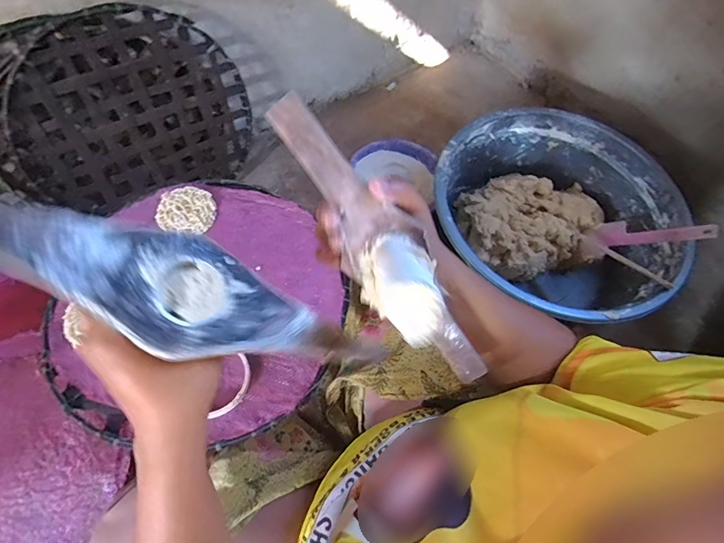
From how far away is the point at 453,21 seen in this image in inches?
38.60

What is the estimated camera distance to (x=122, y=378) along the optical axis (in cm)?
21.4

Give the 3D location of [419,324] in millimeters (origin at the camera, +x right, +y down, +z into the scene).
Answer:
(32, 30, 221)

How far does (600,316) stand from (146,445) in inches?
21.81

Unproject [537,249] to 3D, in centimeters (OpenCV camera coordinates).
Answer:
(30.7, -3.9, 68.6)

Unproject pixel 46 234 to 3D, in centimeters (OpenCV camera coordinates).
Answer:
(-14.8, -1.7, 18.4)

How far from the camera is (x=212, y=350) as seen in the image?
0.221m

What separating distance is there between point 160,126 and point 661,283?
32.35 inches

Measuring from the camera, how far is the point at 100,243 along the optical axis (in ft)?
0.649

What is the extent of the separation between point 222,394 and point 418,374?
23.6cm

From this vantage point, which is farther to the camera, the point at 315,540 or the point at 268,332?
the point at 315,540

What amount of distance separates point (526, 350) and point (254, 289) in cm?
25.3

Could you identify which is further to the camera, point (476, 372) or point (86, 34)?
point (86, 34)

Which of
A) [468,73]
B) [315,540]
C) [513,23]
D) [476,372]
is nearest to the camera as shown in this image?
[476,372]

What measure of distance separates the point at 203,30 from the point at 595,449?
0.737 metres

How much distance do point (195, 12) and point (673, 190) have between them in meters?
0.808

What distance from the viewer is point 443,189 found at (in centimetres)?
64.1

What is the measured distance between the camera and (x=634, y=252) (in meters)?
0.681

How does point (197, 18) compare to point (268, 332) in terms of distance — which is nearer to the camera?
point (268, 332)

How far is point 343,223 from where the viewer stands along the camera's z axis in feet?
0.939

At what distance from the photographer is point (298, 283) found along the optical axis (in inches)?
20.37

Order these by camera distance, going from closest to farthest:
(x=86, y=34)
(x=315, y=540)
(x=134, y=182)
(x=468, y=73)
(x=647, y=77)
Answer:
(x=315, y=540) < (x=86, y=34) < (x=134, y=182) < (x=647, y=77) < (x=468, y=73)

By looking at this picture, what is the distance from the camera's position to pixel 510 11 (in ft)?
2.924
